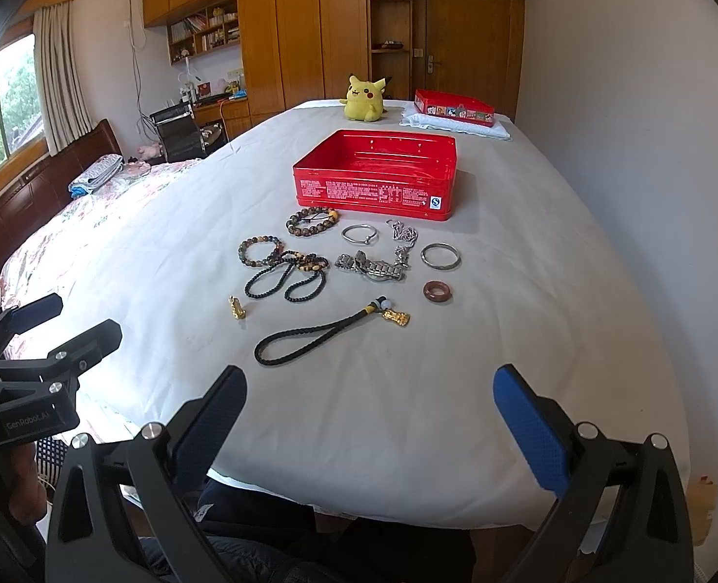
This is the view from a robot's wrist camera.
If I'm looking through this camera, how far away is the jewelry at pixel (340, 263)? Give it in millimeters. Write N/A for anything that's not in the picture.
354
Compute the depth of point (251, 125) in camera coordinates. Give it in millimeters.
2335
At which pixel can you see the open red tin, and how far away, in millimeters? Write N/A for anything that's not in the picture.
(374, 195), 425 mm
